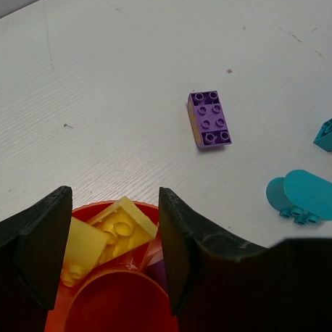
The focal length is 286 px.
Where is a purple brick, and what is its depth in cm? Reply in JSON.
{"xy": [209, 120], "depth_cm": 30.2}
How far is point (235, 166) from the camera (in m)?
0.308
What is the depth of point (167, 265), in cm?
11.2
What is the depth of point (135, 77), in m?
0.334
